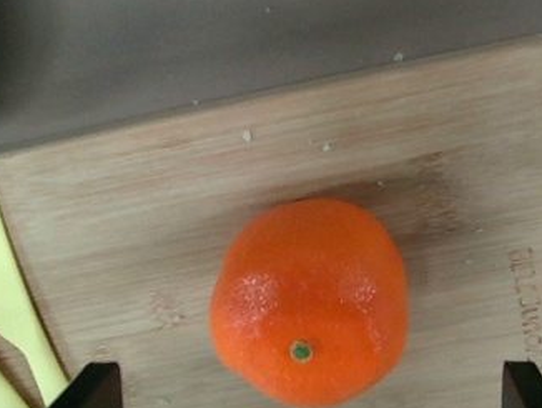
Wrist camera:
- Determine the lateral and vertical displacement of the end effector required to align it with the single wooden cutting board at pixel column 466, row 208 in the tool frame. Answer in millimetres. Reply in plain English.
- Aligning the claw with the single wooden cutting board at pixel column 466, row 208 in the gripper's own frame takes 56 millimetres to the right and 22 millimetres up.
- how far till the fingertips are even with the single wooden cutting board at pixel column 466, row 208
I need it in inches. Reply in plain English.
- The along-axis distance from the fingertips to the single wooden cutting board at pixel column 466, row 208 works out to 3.9 inches.
